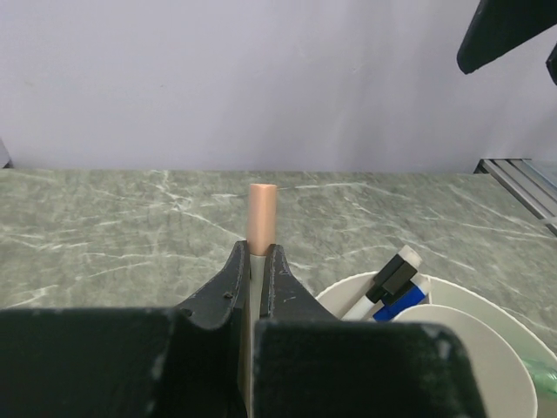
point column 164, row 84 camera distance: 42 cm
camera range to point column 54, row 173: 44 cm
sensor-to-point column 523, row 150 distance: 55 cm
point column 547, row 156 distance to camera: 56 cm
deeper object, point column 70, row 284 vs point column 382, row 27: Point column 382, row 27
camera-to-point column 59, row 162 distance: 47 cm
